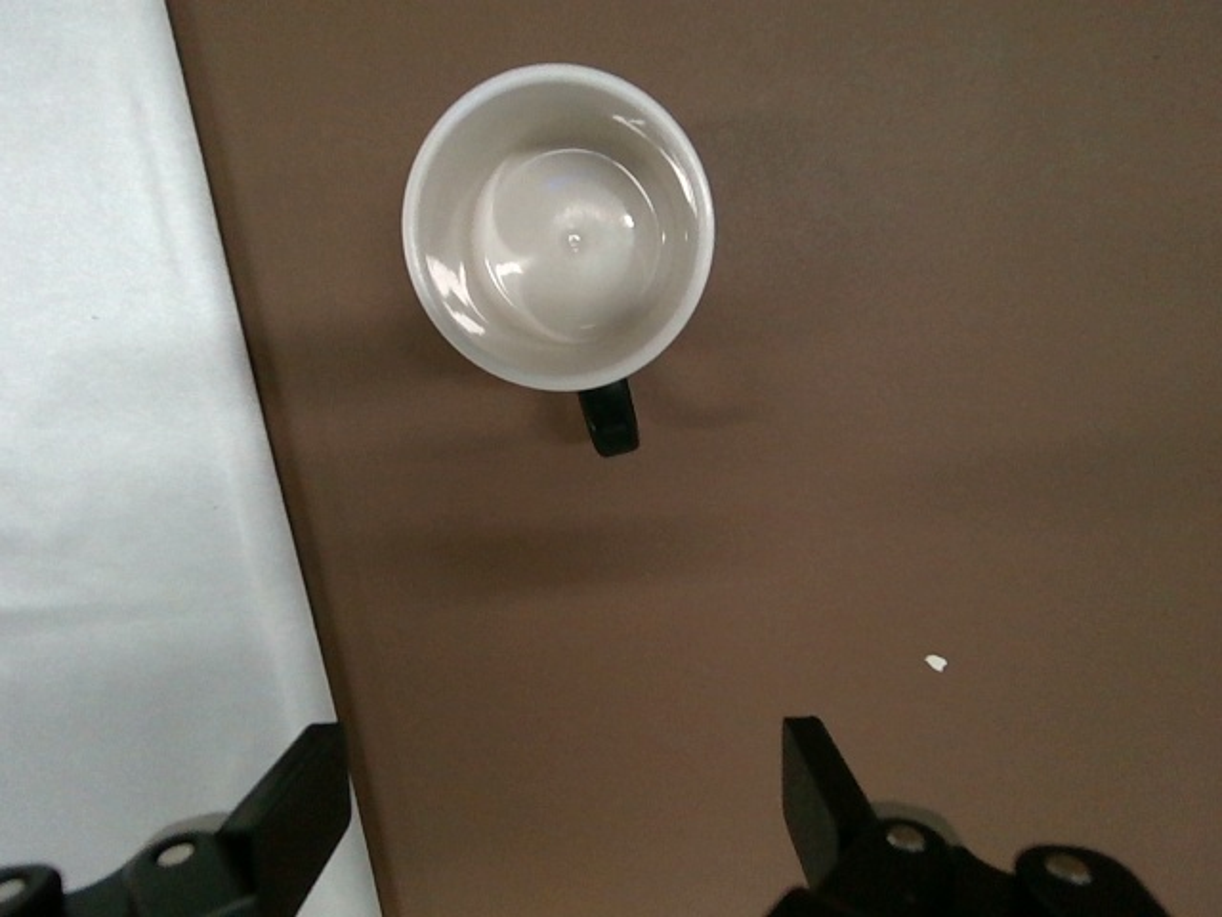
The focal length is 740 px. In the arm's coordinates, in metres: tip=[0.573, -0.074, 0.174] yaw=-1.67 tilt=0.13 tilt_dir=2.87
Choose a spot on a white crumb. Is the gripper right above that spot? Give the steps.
White crumb: at (934, 665)
Where the gripper would land: (596, 497)
Gap right in the picture ≈ 0.162 m
Gap up in the picture ≈ -0.086 m
Picture right, in the arm's axes = (cos(yaw), sin(yaw)) = (cos(-1.67), sin(-1.67)) = (-0.099, -0.995)
Picture up, in the arm's axes = (-sin(yaw), cos(yaw)) = (0.995, -0.099)
Move = gap right · picture right + gap up · picture up = 0.162 · (-0.099, -0.995) + (-0.086) · (0.995, -0.099) = (-0.102, -0.153) m
Goal = tip + move = (0.573, -0.074) + (-0.102, -0.153) = (0.471, -0.227) m
Distance to move = √((-0.102)² + (-0.153)²) = 0.184 m
Lined up (within 0.02 m)? 0.184 ≥ 0.02, so no
